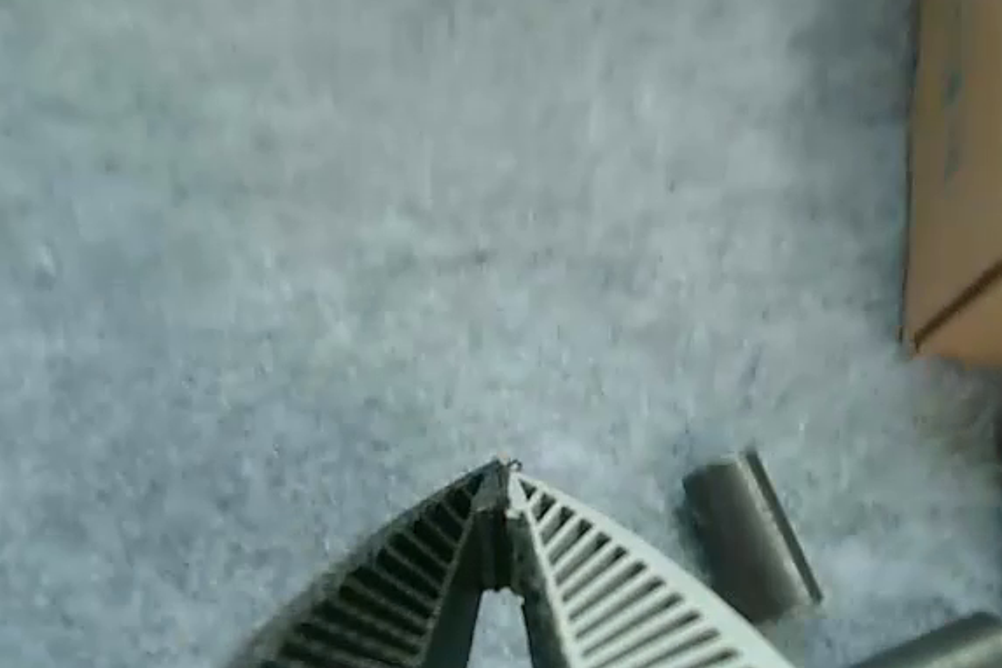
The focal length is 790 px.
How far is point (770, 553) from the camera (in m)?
0.159
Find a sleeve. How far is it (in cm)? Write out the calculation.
Location: (751, 535)
Edge pixels: (709, 462), (780, 618)
Apparent span = √((780 - 709)² + (618 - 462)²) = 171 px
True span ≈ 3.3 cm
Distance = focal length × true span / apparent span = 790 × 3.3 / 171 = 15.2 cm
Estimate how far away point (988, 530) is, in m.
0.174
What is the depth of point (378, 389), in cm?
19.0
